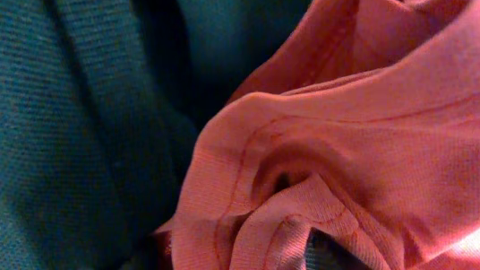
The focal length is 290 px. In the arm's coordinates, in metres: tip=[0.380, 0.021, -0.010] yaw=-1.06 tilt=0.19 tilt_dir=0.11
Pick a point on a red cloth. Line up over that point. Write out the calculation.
Red cloth: at (357, 144)
Spot straight below the gripper: (229, 247)
Gap right in the image: about 0.037 m
Gap up in the image: about 0.035 m
Image right, in the arm's axes = (cos(yaw), sin(yaw)) = (cos(-1.06), sin(-1.06)) = (0.489, -0.872)
Image up, in the arm's axes = (-sin(yaw), cos(yaw)) = (0.872, 0.489)
Move = gap right * image right + gap up * image up = 0.037 * (0.489, -0.872) + 0.035 * (0.872, 0.489) = (0.049, -0.015) m
Target = tip + move = (0.380, 0.021) + (0.049, -0.015) = (0.429, 0.006) m
Distance to move = sqrt(0.049^2 + (-0.015)^2) = 0.051 m
Lined up before the move (within 0.02 m)? 0.051 >= 0.02, so no
